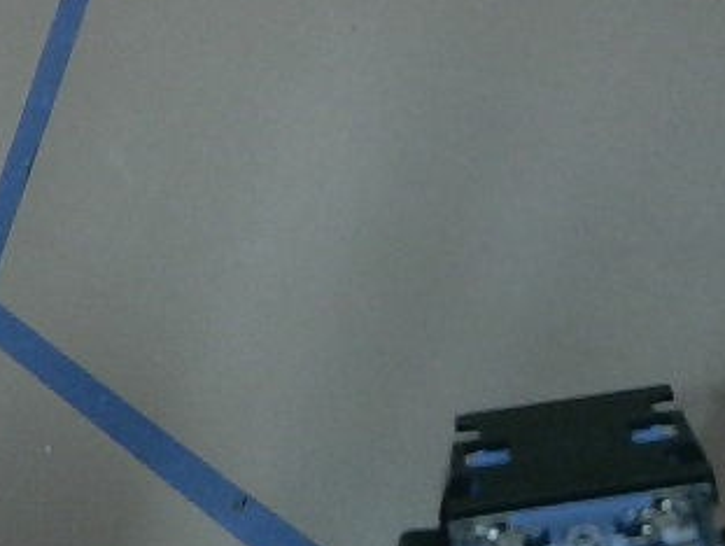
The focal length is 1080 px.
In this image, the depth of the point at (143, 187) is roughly 257 millimetres.
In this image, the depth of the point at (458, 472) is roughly 153 millimetres.
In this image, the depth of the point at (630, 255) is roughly 187 millimetres.
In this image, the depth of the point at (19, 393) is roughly 281 millimetres.
